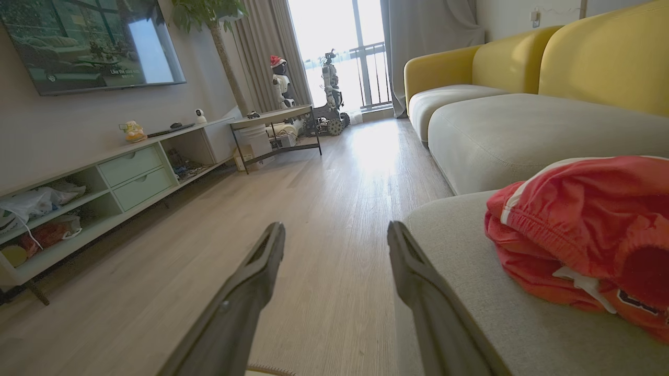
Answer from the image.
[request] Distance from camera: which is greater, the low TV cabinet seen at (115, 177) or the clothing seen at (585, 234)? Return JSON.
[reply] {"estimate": "low TV cabinet"}
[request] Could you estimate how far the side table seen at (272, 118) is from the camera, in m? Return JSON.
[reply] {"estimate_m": 2.25}
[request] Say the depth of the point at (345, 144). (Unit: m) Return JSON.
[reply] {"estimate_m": 2.74}
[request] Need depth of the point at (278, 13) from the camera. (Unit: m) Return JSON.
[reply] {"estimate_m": 3.46}
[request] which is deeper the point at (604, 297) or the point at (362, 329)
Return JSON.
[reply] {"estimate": "point at (362, 329)"}
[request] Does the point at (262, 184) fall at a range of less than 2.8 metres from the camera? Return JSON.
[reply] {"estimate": true}
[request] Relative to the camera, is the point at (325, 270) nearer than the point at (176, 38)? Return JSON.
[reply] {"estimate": true}
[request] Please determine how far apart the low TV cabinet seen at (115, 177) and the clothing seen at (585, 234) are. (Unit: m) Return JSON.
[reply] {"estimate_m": 1.96}
